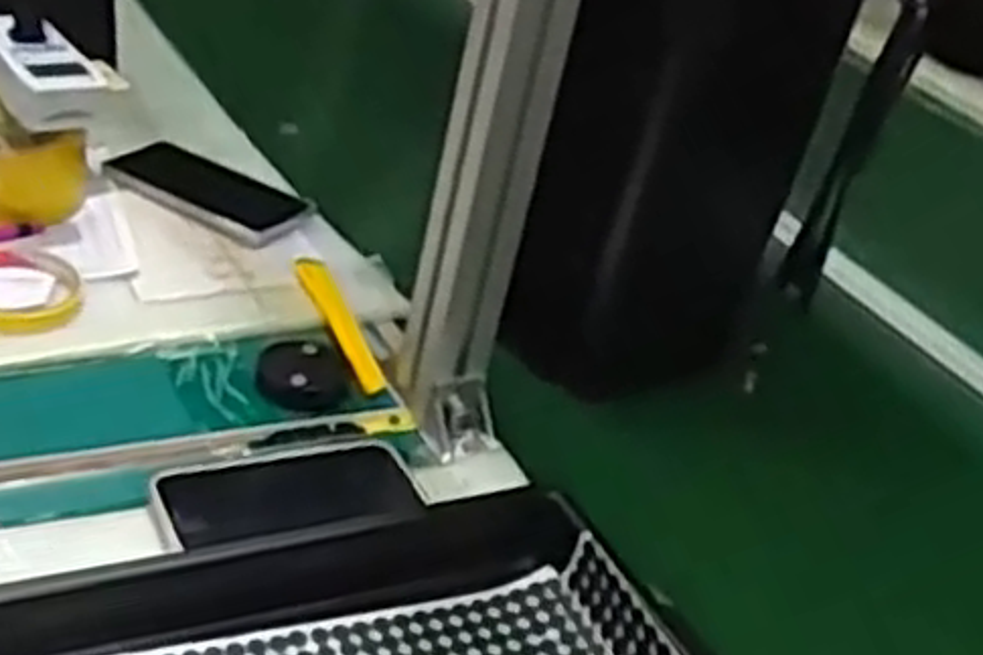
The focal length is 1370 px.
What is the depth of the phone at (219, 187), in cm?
106.0
